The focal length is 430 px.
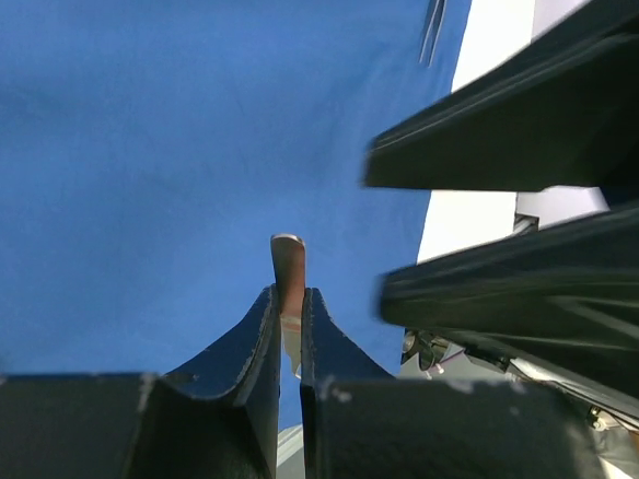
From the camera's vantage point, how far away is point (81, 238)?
0.276m

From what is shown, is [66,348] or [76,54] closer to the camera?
[76,54]

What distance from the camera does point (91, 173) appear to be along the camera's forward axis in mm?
271

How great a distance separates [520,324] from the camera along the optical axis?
0.343ft

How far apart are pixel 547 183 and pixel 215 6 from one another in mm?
263

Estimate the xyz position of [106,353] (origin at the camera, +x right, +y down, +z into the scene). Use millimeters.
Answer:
(-154, 83, 305)

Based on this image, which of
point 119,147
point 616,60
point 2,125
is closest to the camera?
point 616,60

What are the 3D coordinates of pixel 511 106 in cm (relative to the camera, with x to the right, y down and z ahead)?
(4.9, -3.4, 11.0)

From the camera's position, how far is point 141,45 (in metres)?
0.274

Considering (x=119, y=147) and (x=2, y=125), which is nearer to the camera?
(x=2, y=125)

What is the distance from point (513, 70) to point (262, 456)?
10.4 cm

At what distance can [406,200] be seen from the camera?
0.502 metres

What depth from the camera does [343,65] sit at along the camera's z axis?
1.273ft

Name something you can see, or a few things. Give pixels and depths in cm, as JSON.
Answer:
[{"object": "tweezers", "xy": [288, 265], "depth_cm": 13.0}]

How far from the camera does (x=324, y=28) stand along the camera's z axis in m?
0.365

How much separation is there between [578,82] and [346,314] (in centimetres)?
39.1

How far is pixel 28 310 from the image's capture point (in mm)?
265

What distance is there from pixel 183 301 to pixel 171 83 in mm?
162
